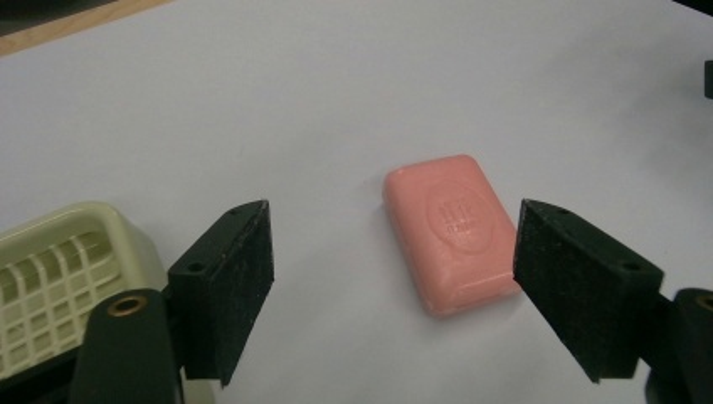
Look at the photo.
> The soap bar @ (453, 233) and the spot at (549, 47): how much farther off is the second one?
12.8 cm
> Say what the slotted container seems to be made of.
It seems to be made of plastic.
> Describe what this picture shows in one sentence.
A pink bar of soap lies on a white surface between two black gripper fingers, with part of a pale, slotted basket at the left.
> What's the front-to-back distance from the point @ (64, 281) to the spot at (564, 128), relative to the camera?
8.1 cm
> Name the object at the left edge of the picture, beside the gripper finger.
It is a pale cream-green basket or tray with slotted openings.
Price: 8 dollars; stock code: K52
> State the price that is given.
8 dollars
